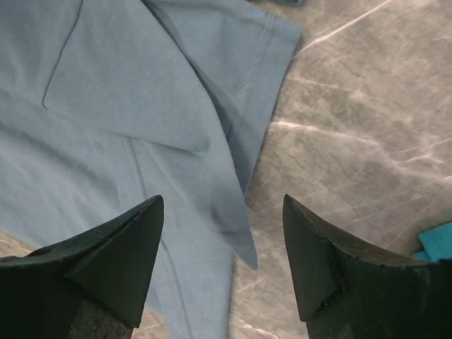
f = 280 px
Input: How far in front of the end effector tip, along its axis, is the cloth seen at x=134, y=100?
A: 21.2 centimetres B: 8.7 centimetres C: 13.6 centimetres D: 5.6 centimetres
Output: B
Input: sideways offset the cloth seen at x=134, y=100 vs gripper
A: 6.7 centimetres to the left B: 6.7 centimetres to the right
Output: A
